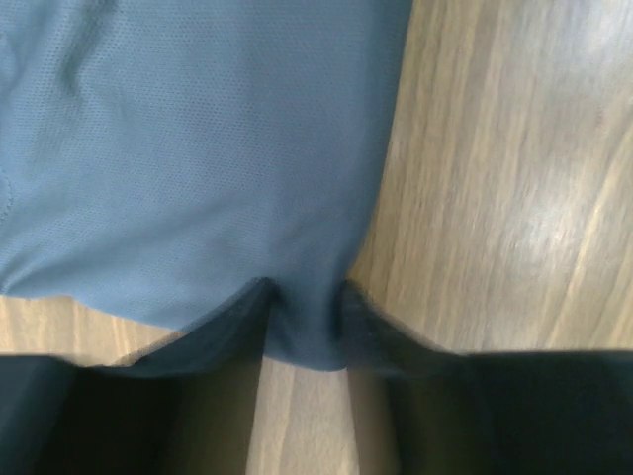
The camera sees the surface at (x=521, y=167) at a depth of 13 centimetres.
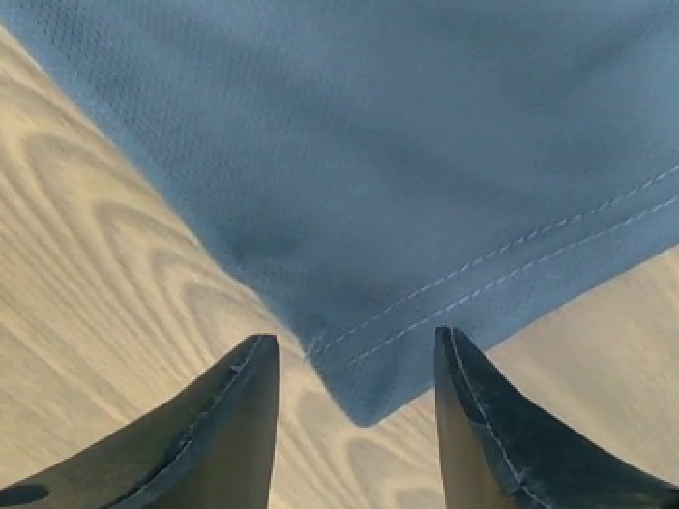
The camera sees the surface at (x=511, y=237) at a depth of 17 centimetres.
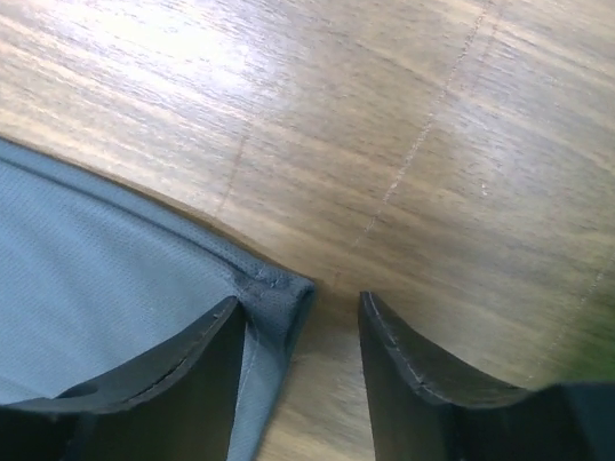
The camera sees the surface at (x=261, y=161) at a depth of 14 centimetres.
